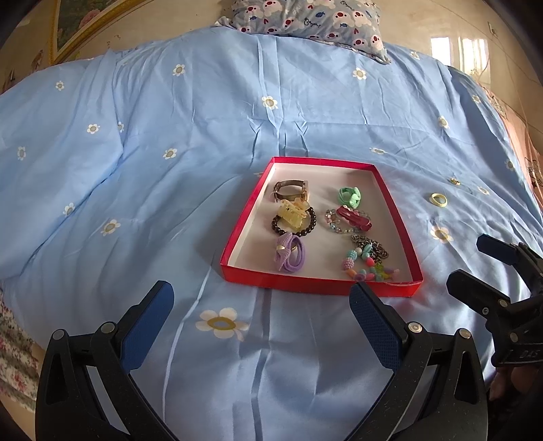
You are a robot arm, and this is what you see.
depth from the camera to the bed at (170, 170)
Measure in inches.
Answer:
Roughly 19.1 in from the viewpoint.
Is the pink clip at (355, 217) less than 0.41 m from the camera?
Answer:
Yes.
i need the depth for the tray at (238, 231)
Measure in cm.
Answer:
It's 24.9 cm away.
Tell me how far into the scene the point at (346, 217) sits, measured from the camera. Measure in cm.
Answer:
Looks like 27.1 cm.
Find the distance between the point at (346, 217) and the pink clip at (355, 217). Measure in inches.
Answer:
Best guess: 0.5 in.
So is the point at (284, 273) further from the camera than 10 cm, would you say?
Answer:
Yes.
